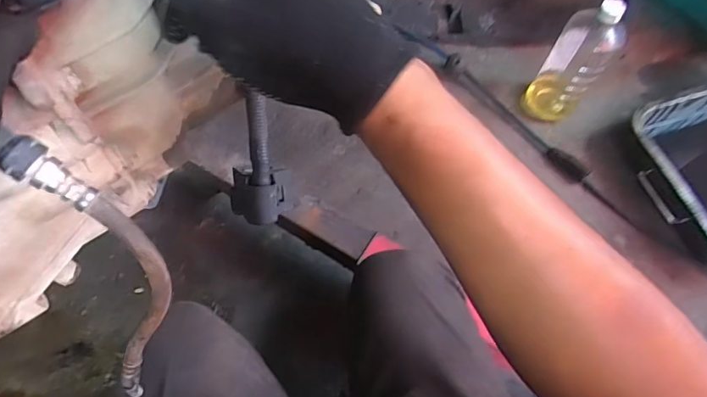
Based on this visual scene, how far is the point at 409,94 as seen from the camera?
0.206 metres

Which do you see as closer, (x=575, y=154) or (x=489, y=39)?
(x=575, y=154)

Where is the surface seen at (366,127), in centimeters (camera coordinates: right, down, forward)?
(0.6, -3.1, 21.3)

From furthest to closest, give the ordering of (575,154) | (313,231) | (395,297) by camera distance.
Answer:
(575,154) > (313,231) > (395,297)

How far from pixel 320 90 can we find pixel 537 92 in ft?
3.309

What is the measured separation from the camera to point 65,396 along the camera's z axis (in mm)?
754

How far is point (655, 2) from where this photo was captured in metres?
1.184

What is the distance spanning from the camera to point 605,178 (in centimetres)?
106.7

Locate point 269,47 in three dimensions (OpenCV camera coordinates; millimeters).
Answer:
(-35, -62, 197)

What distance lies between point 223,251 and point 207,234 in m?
0.044

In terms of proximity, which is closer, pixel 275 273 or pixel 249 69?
pixel 249 69

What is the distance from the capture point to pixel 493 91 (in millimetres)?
1117

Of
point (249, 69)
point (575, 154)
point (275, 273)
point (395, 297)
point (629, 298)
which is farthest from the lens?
point (575, 154)

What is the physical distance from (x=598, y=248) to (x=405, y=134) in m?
0.112

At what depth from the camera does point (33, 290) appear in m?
0.335

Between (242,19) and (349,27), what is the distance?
0.044 metres

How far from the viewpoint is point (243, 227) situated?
0.900 meters

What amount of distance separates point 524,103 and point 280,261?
2.196 feet

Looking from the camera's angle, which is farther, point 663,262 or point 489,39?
point 489,39

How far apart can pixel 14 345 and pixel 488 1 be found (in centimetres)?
126.0

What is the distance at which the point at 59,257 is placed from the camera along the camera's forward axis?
0.341m

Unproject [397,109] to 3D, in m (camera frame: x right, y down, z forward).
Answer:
(0.019, -0.038, 0.206)

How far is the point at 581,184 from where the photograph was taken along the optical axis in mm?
1003
